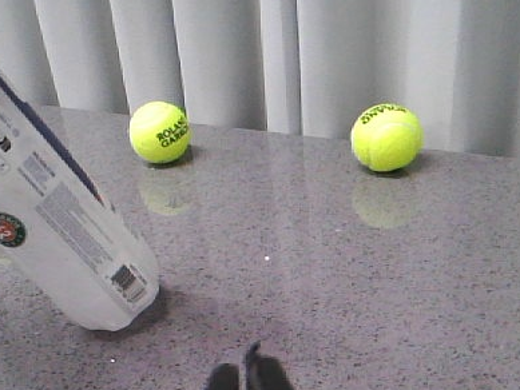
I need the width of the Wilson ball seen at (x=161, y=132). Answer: 6.7 centimetres
